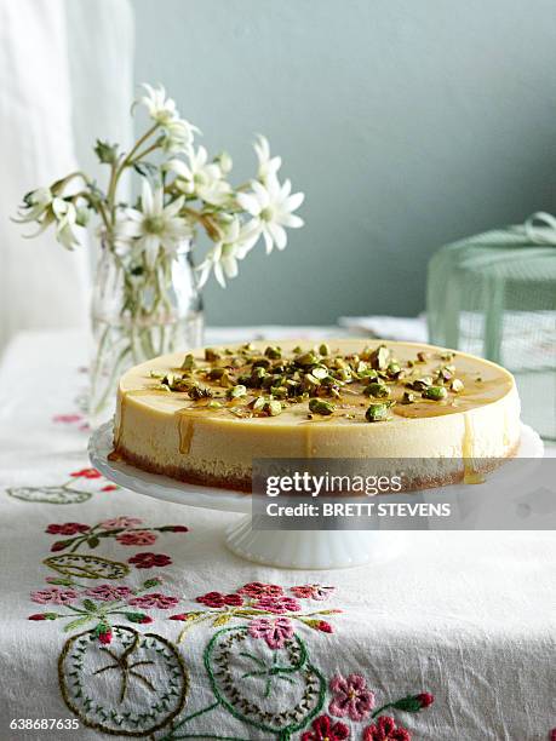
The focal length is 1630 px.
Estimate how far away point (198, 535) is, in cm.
101.7
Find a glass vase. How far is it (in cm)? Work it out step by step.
Location: (139, 317)
Opposite edges: (91, 426), (183, 242)
Size in the image = √((183 - 91)² + (426 - 242)²) = 206 px
Real size ≈ 15.7 cm
Depth = focal length × real size / size in the image = 1630 × 15.7 / 206 = 124.2 cm
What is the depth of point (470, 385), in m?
0.989
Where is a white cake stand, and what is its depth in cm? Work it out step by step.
Location: (267, 539)
Opposite edges: (92, 463), (539, 455)
Size in the image = √((539 - 92)² + (463 - 455)²) = 447 px
Real size ≈ 26.5 cm
Depth = focal length × real size / size in the image = 1630 × 26.5 / 447 = 96.6 cm
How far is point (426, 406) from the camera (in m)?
0.940
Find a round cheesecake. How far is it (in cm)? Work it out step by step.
Location: (316, 408)
Opposite edges: (116, 412), (516, 408)
Size in the image = √((516 - 116)² + (412 - 408)²) = 400 px
Real size ≈ 23.1 cm
Depth = focal length × real size / size in the image = 1630 × 23.1 / 400 = 94.1 cm
